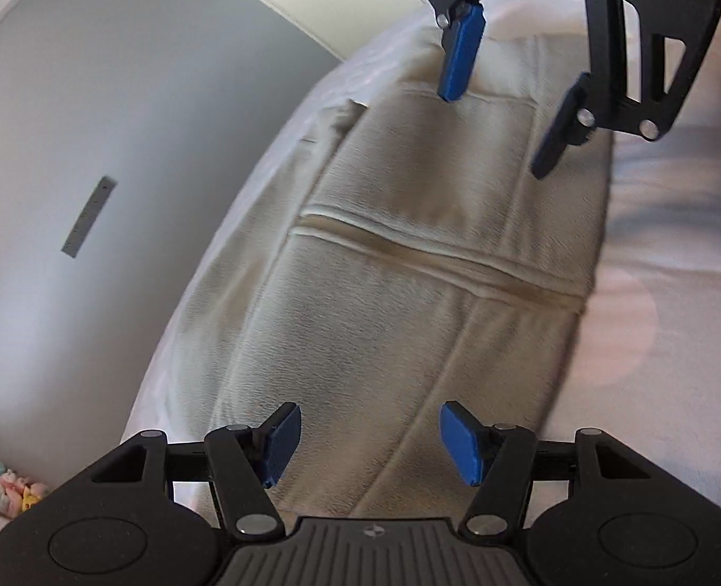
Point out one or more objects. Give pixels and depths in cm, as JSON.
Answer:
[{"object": "bed", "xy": [686, 292], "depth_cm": 12.5}]

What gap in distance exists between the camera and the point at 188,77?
68.92 inches

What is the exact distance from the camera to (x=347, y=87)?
86.3 centimetres

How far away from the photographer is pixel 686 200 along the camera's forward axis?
0.140 m

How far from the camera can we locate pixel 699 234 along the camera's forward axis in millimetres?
129

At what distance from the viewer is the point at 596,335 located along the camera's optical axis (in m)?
0.155

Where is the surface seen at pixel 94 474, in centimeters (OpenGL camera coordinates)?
(-6.1, -4.0, -6.8)

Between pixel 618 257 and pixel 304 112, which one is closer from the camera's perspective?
pixel 618 257

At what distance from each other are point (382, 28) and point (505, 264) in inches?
87.27

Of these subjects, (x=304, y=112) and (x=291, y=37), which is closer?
(x=304, y=112)

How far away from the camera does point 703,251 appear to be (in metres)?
0.124

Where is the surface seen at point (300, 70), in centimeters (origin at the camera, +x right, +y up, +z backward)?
(-36.7, 135.2, -209.2)

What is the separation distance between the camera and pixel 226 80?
6.114ft

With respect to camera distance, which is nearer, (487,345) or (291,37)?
(487,345)

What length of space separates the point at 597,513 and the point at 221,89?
2.287 meters

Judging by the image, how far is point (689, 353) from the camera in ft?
0.375

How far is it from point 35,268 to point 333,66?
204.7cm

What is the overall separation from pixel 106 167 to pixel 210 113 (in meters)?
0.613
